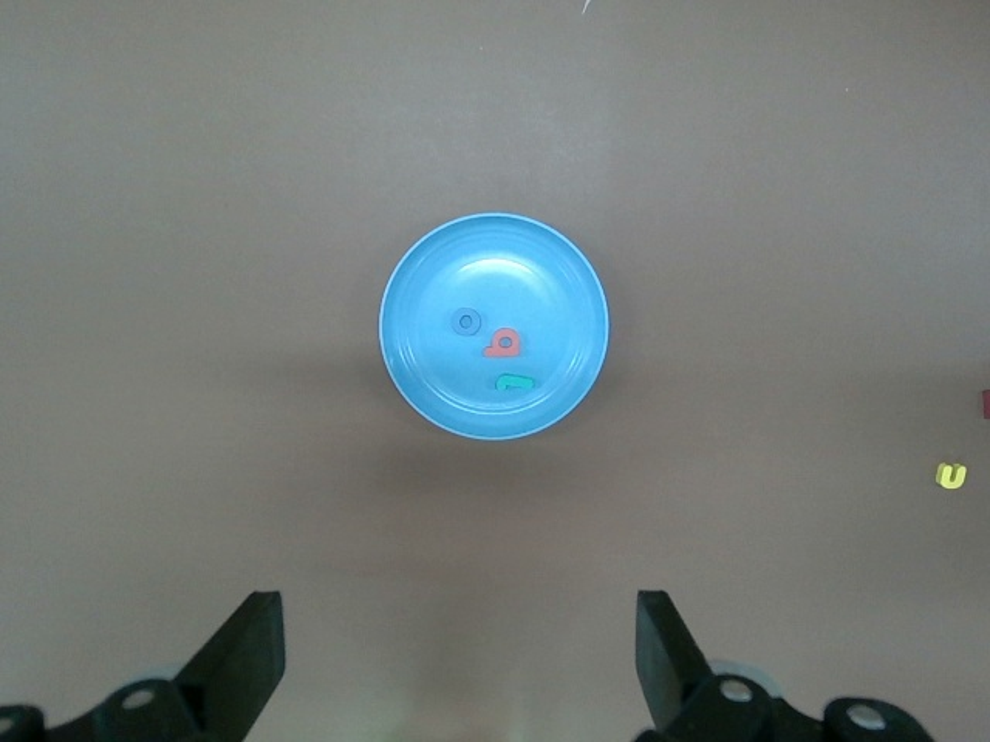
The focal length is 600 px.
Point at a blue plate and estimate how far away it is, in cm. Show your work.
Location: (492, 323)
Edges: (379, 326), (607, 326)
Size in the image = 607 - 379 = 228 px
True size ~ 19.6 cm
Distance = focal length * true size / size in the image = 600 * 19.6 / 228 = 51.6 cm
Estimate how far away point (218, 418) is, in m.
0.553
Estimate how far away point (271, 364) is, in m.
0.543
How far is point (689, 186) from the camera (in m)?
0.518
